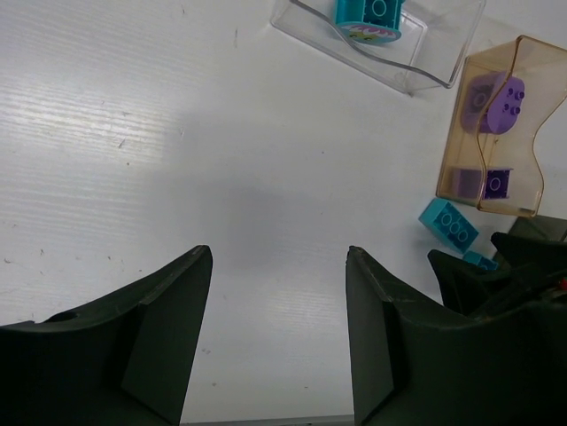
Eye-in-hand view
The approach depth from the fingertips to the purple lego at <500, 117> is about 23 cm.
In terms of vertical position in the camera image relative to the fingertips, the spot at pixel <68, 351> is further down.
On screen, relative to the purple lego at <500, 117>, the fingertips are lower.
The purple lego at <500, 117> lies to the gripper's right.
